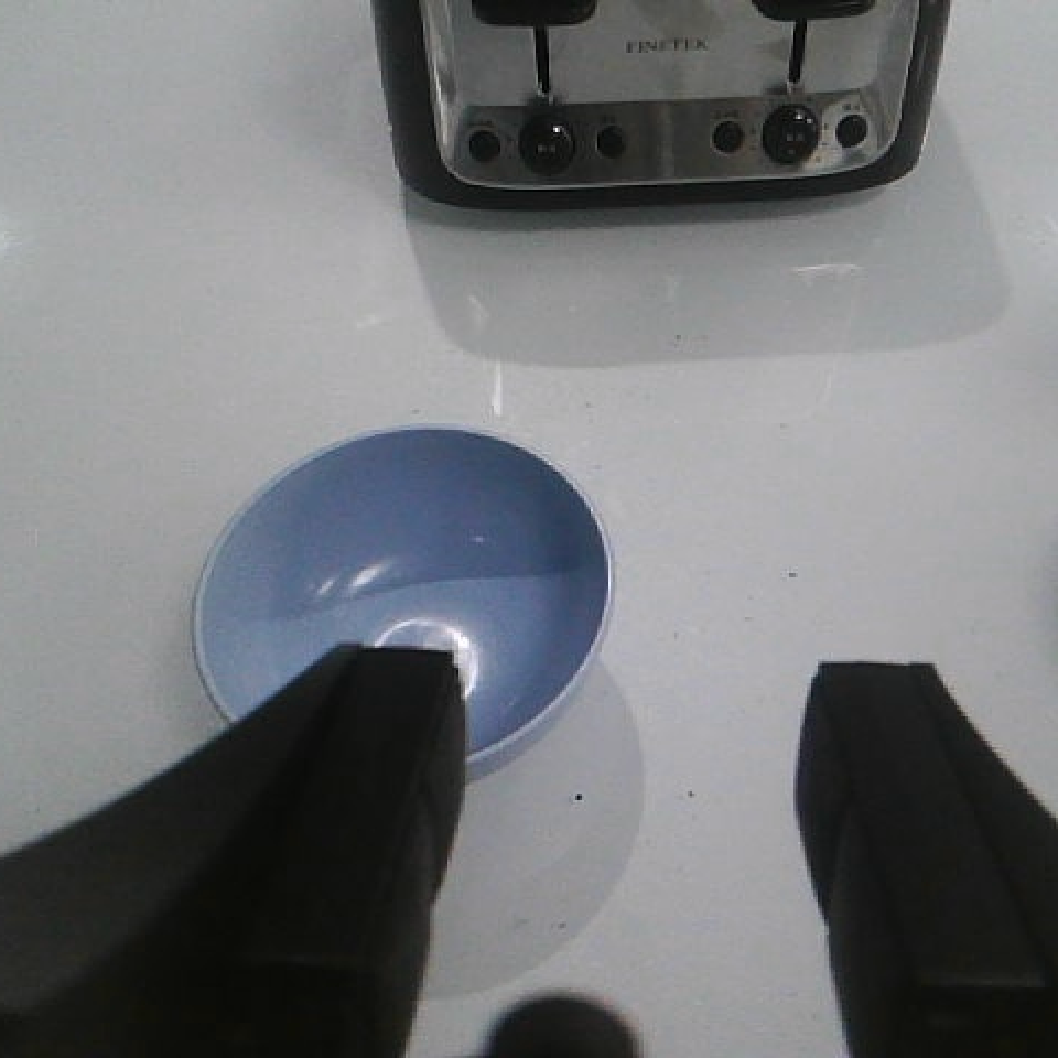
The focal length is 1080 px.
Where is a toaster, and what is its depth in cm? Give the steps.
Position in the image: (523, 100)
Edges: (386, 103), (929, 103)
Size in the image = 929 - 386 = 543 px
Actual size: about 25.4 cm
Depth = focal length * actual size / size in the image = 1080 * 25.4 / 543 = 50.5 cm
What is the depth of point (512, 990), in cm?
33.1
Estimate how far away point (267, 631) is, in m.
0.379
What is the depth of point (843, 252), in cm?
53.7
